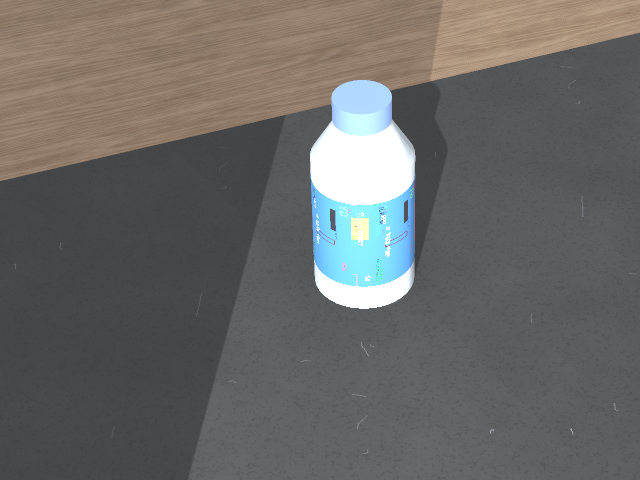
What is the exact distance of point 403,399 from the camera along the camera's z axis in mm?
870

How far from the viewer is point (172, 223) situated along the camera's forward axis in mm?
984

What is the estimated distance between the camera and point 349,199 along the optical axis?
879 millimetres

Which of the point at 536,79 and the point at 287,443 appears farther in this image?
the point at 536,79

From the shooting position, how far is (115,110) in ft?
7.433

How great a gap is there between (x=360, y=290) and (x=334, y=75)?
1419 mm

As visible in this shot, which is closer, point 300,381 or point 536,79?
point 300,381

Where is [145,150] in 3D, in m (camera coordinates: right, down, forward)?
(-0.103, -0.053, 1.038)

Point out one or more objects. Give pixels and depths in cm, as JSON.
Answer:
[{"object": "bottle", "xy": [363, 200], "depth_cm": 87.8}]

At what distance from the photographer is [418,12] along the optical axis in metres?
2.429

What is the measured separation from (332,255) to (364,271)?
18mm

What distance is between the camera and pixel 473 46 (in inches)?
92.86

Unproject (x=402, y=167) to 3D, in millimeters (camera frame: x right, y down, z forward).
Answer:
(41, -36, 879)

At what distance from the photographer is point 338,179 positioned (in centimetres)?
87.5

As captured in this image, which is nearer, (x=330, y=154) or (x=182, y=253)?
(x=330, y=154)

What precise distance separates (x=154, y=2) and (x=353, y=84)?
1629 mm

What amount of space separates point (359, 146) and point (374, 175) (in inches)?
0.64

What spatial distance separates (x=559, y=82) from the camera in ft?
3.547
